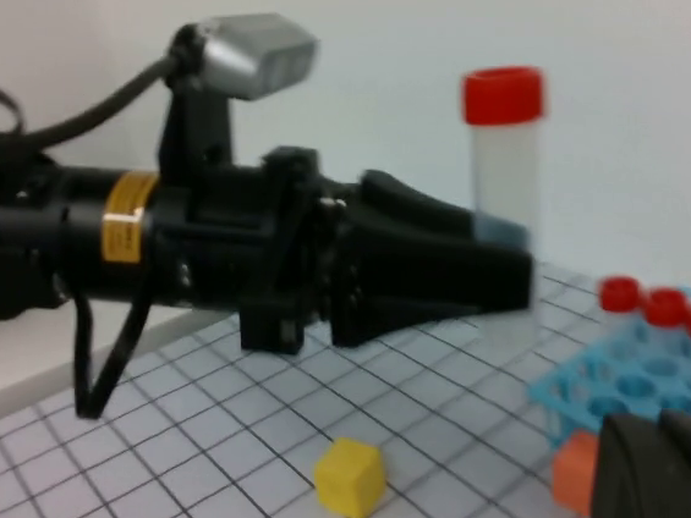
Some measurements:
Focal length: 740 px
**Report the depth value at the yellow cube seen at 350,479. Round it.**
44 centimeters

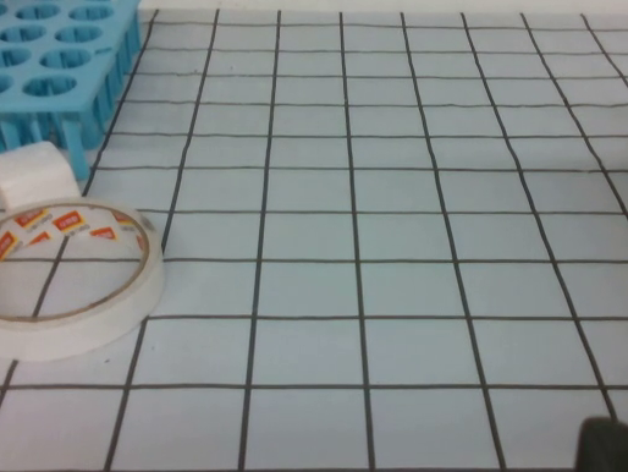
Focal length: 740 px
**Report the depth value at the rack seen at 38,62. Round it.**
37 centimeters

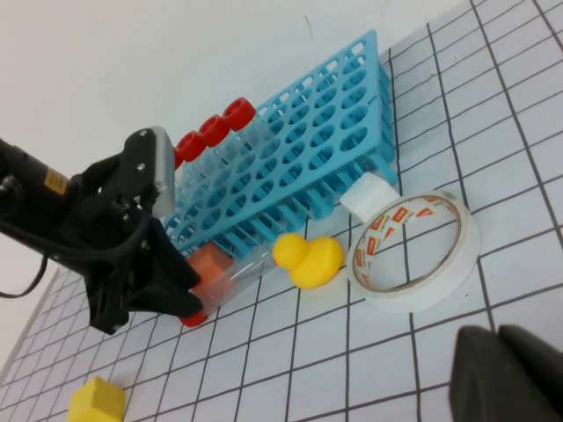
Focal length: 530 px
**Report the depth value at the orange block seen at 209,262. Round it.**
45 centimeters

